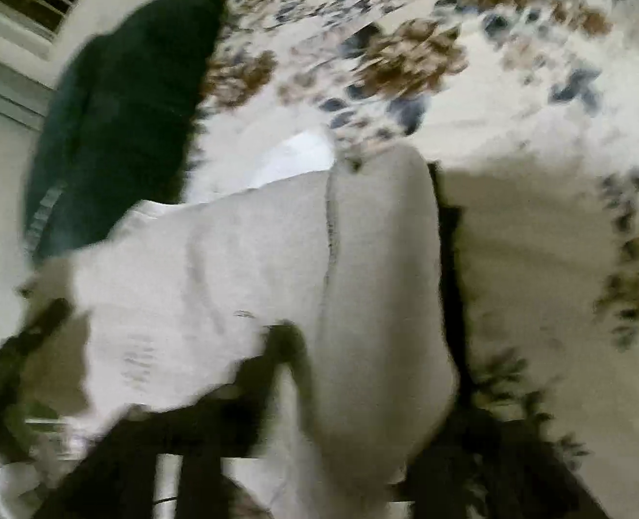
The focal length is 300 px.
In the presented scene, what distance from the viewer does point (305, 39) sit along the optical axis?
37.3 cm

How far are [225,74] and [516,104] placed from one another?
17.86 inches

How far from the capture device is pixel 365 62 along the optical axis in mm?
318

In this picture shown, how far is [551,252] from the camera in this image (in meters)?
0.203

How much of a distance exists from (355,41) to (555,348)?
427 mm

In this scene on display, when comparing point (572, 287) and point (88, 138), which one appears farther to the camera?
point (88, 138)

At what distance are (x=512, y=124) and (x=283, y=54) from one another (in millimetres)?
345

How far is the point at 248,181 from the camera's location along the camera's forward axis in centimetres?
37.2

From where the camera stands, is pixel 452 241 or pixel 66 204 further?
pixel 66 204

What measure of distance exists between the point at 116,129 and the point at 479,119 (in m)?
0.510

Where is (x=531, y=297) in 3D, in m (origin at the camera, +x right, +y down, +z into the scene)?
(0.179, 0.033, 0.207)

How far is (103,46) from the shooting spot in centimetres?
39.6

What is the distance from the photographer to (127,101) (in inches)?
14.91

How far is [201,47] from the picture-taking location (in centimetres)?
46.4

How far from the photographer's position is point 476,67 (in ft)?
0.823

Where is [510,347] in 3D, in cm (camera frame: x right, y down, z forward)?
(16.1, 7.4, 20.9)

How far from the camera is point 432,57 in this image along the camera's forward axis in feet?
0.908

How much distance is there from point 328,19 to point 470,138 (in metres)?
0.314

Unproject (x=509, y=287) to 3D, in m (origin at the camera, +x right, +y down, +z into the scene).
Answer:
(0.161, 0.024, 0.218)

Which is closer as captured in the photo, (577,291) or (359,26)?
(577,291)

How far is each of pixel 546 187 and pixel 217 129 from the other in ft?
1.450
